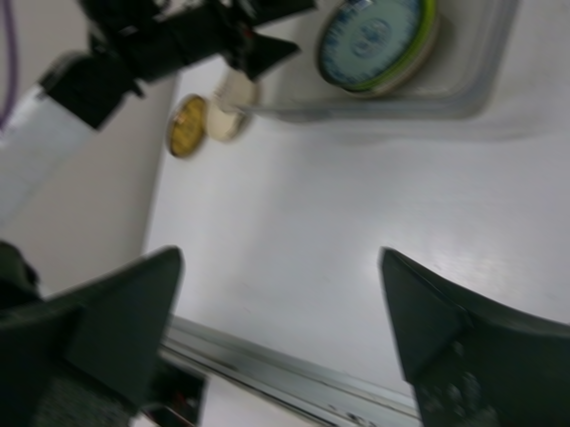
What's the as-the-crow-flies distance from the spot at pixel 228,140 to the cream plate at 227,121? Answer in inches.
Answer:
approximately 1.6 inches
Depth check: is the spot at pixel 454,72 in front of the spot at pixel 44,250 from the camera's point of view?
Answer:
yes
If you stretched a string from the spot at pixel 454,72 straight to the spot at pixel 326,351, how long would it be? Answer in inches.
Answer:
approximately 14.5 inches
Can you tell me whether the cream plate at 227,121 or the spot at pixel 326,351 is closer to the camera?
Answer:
the spot at pixel 326,351
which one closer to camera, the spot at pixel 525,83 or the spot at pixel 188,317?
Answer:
the spot at pixel 525,83
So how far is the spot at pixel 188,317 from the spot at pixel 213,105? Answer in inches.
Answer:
approximately 17.2 inches
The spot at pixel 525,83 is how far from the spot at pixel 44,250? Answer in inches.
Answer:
approximately 35.0 inches
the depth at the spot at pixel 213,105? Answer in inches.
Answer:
approximately 29.3 inches
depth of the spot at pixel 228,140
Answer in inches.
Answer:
approximately 27.1 inches
